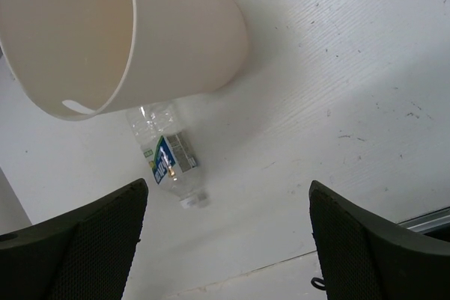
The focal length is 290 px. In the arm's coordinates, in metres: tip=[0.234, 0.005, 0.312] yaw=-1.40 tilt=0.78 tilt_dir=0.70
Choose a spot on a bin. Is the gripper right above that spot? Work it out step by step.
Bin: at (187, 38)
Spot straight below the gripper: (330, 122)
Gap right in the image ≈ -0.117 m
Gap up in the image ≈ 0.095 m
Image right, in the arm's axes = (cos(yaw), sin(yaw)) = (cos(-1.40), sin(-1.40)) = (0.170, -0.985)
Image up, in the arm's axes = (-sin(yaw), cos(yaw)) = (0.985, 0.170)
Move = gap right · image right + gap up · image up = -0.117 · (0.170, -0.985) + 0.095 · (0.985, 0.170) = (0.074, 0.131) m
Goal = tip + move = (0.234, 0.005) + (0.074, 0.131) = (0.308, 0.136) m
Distance to move = √(0.074² + 0.131²) = 0.150 m
Lined up (within 0.02 m)? 0.150 ≥ 0.02, so no
